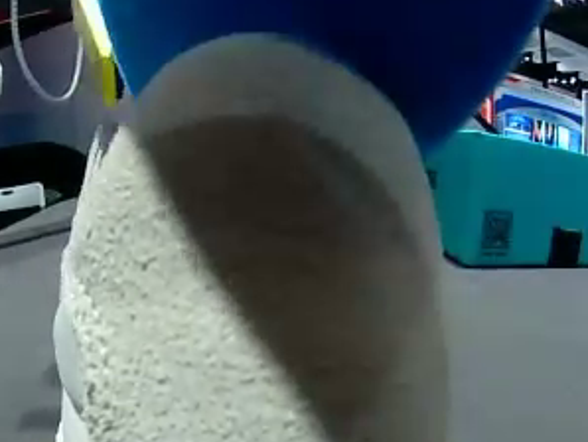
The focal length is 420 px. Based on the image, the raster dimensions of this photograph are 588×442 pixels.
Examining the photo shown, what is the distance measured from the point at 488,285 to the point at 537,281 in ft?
0.241

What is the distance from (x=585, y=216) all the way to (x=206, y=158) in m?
0.533

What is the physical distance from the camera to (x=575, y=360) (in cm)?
22.2

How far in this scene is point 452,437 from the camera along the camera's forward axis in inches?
6.13

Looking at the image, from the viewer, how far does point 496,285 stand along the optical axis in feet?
1.201

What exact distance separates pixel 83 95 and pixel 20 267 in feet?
7.876

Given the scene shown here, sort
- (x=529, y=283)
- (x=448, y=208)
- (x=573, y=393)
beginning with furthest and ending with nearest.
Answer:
(x=448, y=208)
(x=529, y=283)
(x=573, y=393)

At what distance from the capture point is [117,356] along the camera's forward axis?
46 mm

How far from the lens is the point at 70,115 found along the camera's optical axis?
7.719ft

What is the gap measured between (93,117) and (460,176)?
2.512 metres

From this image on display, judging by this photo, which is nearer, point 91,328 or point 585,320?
point 91,328

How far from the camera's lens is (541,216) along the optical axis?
1.368 ft

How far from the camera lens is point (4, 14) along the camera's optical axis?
8.061ft

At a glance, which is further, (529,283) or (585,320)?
(529,283)

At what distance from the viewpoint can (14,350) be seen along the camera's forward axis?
8.16 inches

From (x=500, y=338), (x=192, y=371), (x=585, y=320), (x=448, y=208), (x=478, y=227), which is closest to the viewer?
(x=192, y=371)

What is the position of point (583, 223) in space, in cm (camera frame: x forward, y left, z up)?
(43.3, -36.1, 1.4)

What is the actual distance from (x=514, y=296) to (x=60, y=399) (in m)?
0.356

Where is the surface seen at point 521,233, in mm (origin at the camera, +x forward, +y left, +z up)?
(416, -253, -4)

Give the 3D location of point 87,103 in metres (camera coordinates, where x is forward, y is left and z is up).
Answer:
(2.376, 1.269, 0.799)

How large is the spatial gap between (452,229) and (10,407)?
43.4cm

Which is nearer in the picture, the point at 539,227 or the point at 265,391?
the point at 265,391

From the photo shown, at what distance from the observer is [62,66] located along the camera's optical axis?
2308 millimetres
